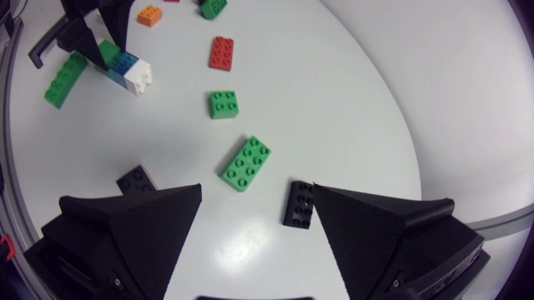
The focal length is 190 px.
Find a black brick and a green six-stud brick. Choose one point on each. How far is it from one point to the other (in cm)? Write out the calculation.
Black brick: pixel (298, 204), depth ≈ 23.2 cm
Green six-stud brick: pixel (246, 162), depth ≈ 21.8 cm
Offset in the image plane ≈ 8.6 cm
Depth offset = 23.2 − 21.8 = 1.4 cm
Straight-line distance = √(offset in the image plane² + depth offset²) = √(8.6² + 1.4²) = 8.7 cm
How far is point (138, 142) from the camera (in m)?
0.19
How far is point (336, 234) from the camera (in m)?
0.08
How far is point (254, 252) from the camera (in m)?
0.21
